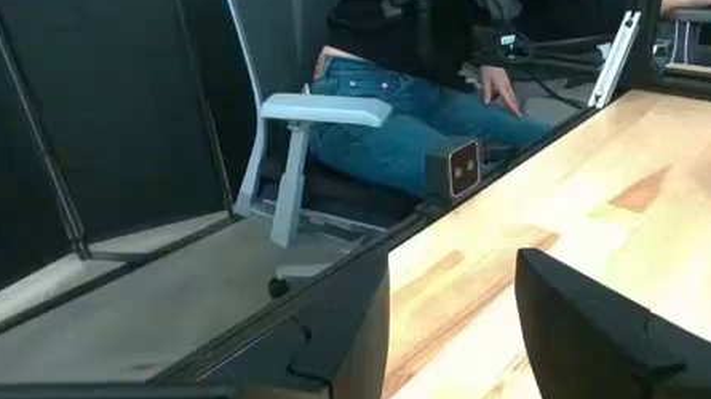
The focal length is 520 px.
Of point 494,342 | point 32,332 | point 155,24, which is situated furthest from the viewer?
point 155,24

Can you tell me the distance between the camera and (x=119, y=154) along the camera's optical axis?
5.158 feet

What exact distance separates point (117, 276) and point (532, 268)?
1638mm

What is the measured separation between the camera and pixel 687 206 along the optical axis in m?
0.424

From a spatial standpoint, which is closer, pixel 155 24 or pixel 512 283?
pixel 512 283

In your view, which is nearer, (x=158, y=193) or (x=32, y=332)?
(x=32, y=332)

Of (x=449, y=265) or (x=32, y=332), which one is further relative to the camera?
(x=32, y=332)

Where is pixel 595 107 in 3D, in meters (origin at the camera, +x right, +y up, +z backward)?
(0.321, 0.123, -0.663)

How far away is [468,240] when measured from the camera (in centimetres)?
41.2

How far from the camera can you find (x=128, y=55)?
1504 mm

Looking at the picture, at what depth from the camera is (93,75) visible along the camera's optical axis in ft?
4.822

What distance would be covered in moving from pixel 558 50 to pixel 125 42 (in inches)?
46.87

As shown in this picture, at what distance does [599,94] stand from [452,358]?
0.509 meters

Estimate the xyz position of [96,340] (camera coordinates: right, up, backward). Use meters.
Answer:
(-0.627, -0.344, -1.343)

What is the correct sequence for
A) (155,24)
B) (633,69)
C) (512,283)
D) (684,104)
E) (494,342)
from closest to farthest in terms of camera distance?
(494,342), (512,283), (684,104), (633,69), (155,24)

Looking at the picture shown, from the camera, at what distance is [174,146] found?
166.3cm

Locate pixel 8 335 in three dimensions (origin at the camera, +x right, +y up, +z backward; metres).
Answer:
(-0.861, -0.340, -1.394)

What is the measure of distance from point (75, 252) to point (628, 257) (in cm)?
158.1

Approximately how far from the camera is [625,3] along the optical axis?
0.707m

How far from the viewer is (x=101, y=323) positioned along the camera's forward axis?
1.396 metres

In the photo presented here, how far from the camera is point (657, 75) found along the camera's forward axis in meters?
0.695

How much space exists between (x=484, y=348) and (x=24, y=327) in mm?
1458

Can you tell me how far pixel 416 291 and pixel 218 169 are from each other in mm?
1506
